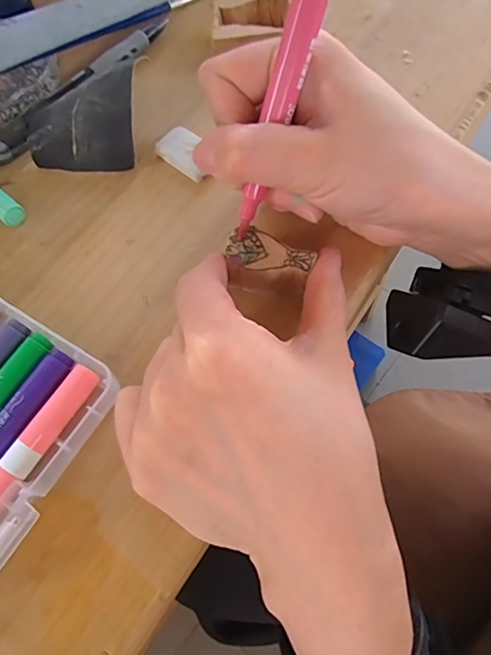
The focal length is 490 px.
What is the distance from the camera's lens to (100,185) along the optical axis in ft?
0.830

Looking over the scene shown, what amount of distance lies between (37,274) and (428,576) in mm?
281

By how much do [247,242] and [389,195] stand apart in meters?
0.062

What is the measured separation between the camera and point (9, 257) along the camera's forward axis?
0.239 metres

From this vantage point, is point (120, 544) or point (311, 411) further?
point (120, 544)

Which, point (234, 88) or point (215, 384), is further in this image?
point (234, 88)

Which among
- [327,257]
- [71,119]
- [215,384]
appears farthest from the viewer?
[71,119]

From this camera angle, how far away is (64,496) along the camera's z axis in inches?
7.53

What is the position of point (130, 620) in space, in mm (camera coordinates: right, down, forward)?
(-41, 105, 174)

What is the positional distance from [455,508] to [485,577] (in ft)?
0.138

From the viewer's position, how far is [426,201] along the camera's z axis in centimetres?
18.1

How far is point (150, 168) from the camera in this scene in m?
0.256

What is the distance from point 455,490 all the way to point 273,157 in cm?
25.3

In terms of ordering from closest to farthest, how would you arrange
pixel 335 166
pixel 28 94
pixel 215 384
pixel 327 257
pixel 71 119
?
pixel 215 384 < pixel 335 166 < pixel 327 257 < pixel 71 119 < pixel 28 94

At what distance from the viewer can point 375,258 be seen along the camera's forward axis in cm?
22.3

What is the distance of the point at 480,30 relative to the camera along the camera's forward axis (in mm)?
276

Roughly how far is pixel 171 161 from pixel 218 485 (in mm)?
170

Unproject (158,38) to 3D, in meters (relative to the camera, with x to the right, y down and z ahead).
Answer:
(-0.053, -0.175, 0.294)

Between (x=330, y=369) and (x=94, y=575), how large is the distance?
116 millimetres

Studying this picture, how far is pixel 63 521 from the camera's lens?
0.615 feet

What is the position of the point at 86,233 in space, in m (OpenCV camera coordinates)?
(-0.079, -0.047, 0.241)

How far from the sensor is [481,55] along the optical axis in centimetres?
26.7

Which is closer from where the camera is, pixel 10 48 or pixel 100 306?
pixel 100 306
